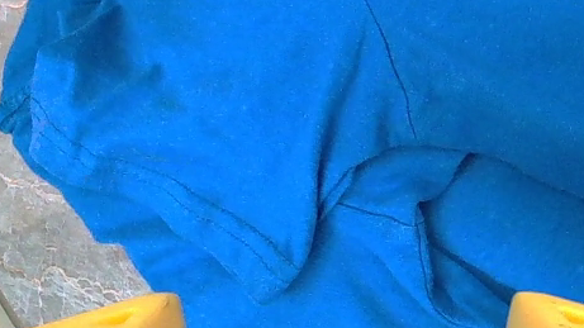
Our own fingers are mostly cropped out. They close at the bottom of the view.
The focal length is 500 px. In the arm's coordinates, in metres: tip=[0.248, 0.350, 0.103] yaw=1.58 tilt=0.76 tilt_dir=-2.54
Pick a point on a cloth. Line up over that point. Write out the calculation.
Cloth: at (427, 80)
Where the gripper would land: (457, 270)
Offset right in the picture: about -0.006 m
Offset up in the picture: about 0.064 m
Picture right, in the arm's axes = (cos(yaw), sin(yaw)) = (cos(1.58), sin(1.58)) = (-0.009, 1.000)
Picture up, in the arm's axes = (-sin(yaw), cos(yaw)) = (-1.000, -0.009)
Move = offset right * picture right + offset up * picture up = -0.006 * (-0.009, 1.000) + 0.064 * (-1.000, -0.009) = (-0.064, -0.007) m
Goal = tip + move = (0.248, 0.350) + (-0.064, -0.007) = (0.184, 0.343) m
Distance to move = sqrt((-0.064)^2 + (-0.007)^2) = 0.064 m
Lined up before the move (within 0.02 m)? 0.064 >= 0.02, so no
